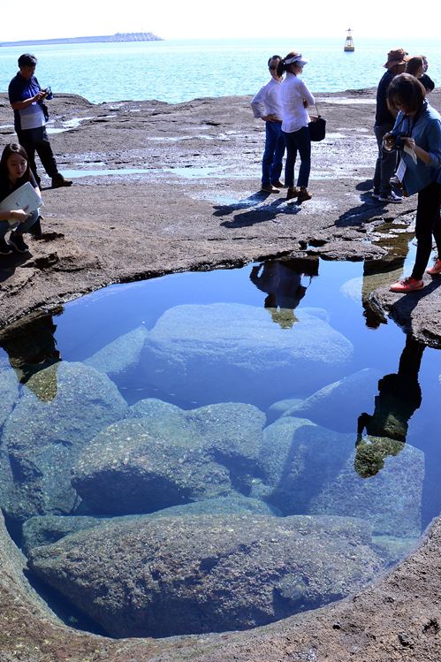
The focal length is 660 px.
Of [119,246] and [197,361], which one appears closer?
[197,361]

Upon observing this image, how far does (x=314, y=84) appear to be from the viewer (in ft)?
137

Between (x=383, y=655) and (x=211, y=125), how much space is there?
17157 millimetres

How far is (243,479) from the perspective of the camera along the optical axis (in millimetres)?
3807

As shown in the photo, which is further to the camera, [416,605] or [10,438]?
[10,438]

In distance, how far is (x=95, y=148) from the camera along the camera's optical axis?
47.5ft

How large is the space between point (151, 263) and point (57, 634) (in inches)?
174

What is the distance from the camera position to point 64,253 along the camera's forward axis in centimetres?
644

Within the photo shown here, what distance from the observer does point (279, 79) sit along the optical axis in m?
9.02

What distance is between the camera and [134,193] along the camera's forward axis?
9.94 metres

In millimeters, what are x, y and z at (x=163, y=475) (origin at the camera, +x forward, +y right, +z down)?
(3796, -331, 847)

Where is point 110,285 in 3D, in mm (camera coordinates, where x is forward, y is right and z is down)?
(6354, -1068, -433)

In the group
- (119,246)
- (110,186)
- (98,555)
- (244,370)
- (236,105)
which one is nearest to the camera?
(98,555)

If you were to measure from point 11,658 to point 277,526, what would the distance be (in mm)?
1366

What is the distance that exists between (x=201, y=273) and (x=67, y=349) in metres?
1.86

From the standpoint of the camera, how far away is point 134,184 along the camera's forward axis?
10.7 metres

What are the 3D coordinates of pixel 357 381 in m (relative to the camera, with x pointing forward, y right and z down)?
(4.59, 0.96, 0.35)

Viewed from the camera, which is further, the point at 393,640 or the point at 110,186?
the point at 110,186

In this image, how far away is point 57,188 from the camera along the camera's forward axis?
1011 cm

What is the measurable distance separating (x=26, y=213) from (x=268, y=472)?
3641mm

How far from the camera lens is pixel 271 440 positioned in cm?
404

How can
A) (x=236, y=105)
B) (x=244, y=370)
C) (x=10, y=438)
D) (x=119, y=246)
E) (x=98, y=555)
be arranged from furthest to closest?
(x=236, y=105) > (x=119, y=246) > (x=244, y=370) > (x=10, y=438) > (x=98, y=555)

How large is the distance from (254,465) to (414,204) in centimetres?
589
